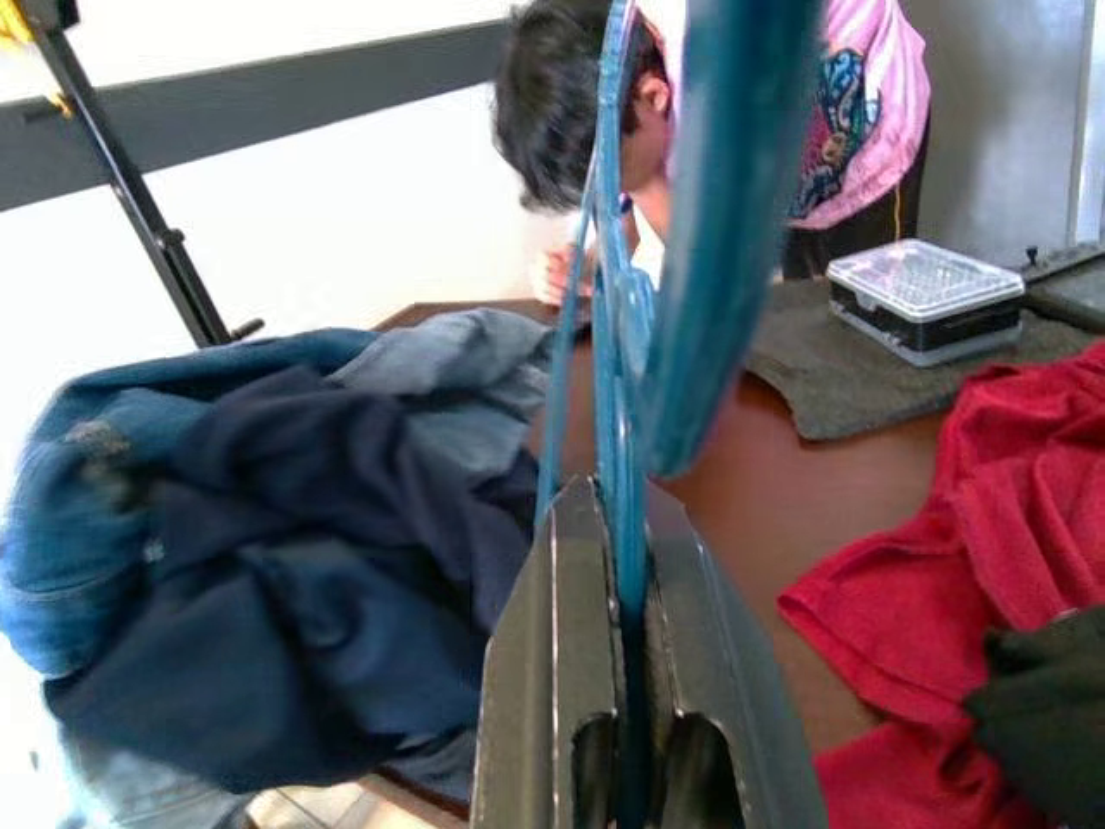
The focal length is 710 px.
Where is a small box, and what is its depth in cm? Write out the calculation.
Location: (938, 306)
Endpoints: (828, 273), (1018, 337)
Size in the image = sqrt((1018 - 828)^2 + (337 - 273)^2) = 200 px
True size: about 15.4 cm
Depth = focal length * true size / size in the image = 710 * 15.4 / 200 = 54.7 cm
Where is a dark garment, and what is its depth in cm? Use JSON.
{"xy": [1038, 708], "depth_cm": 22.2}
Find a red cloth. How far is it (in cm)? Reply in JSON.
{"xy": [1003, 548], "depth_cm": 31.4}
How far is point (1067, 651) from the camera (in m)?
0.230
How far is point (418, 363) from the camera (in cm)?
33.0
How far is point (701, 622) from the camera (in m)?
0.072
